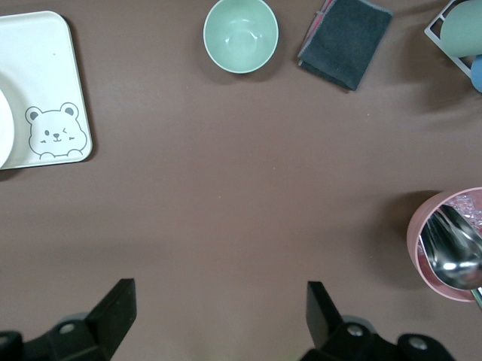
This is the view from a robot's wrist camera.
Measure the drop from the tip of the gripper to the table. The drop is 39.7 cm.
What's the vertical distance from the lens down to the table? It's 54.7 cm up.
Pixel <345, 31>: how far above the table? It's 1.8 cm up.
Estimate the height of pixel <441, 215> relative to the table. It's 5.3 cm up.
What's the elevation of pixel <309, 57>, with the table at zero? Its height is 2.5 cm.
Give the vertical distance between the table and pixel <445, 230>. Its height is 5.6 cm.
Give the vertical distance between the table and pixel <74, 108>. Its height is 0.0 cm.
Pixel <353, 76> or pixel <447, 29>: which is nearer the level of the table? Pixel <353, 76> is lower.
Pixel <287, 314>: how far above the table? Its height is 0.0 cm.
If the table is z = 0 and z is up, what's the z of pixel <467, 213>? Its height is 2.6 cm.
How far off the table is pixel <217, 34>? Its height is 2.9 cm.
